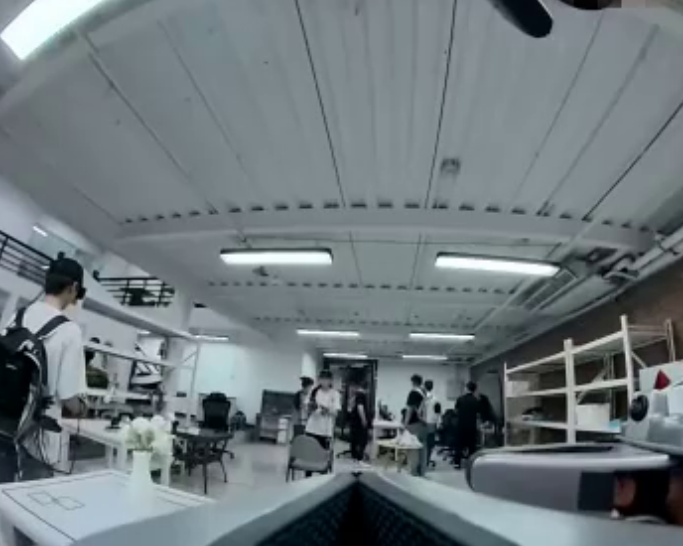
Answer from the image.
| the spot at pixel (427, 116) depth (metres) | 1.86 |
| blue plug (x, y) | not visible |
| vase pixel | (141, 465) |
